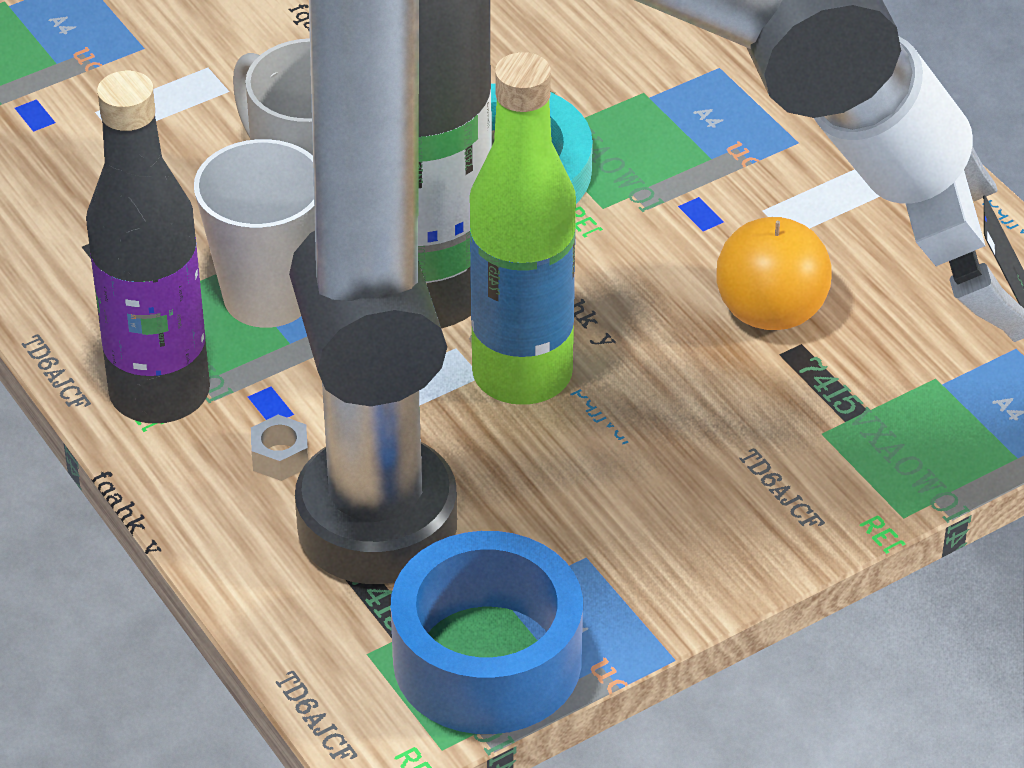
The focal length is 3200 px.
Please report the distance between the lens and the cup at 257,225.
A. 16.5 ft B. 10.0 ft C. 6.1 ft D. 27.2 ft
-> C.
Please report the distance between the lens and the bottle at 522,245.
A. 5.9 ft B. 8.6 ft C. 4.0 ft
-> A.
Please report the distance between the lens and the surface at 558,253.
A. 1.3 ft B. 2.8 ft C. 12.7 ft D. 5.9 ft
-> D.
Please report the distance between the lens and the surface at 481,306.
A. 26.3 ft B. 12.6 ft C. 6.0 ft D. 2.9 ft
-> C.
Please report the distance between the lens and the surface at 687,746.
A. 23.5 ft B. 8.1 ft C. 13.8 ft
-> B.
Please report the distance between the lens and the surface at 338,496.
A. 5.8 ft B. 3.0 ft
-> A.
